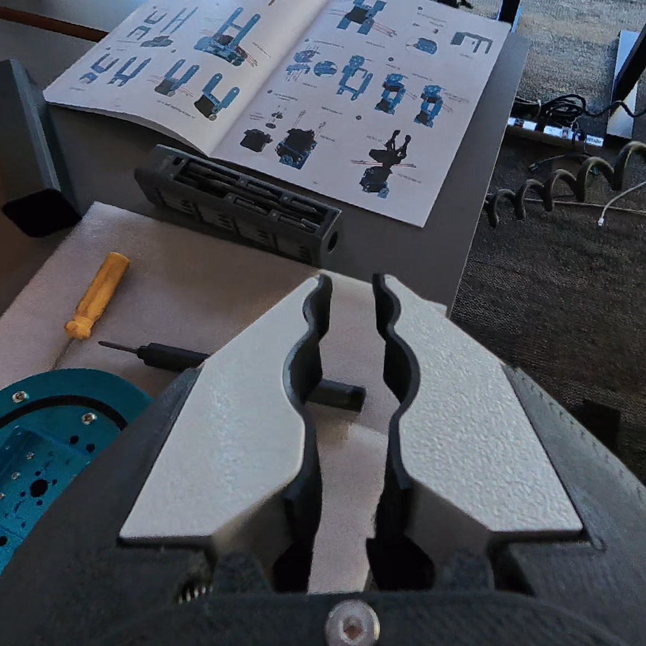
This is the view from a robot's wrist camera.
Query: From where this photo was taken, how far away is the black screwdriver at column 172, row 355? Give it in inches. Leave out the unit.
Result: 12.5
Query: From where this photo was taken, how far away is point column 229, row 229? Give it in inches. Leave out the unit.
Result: 14.6
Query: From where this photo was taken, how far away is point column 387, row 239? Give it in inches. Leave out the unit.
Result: 14.6
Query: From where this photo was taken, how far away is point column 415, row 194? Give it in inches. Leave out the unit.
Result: 15.3
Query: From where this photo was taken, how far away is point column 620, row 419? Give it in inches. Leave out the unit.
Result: 37.9
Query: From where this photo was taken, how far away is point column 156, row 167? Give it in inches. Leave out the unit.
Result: 14.5
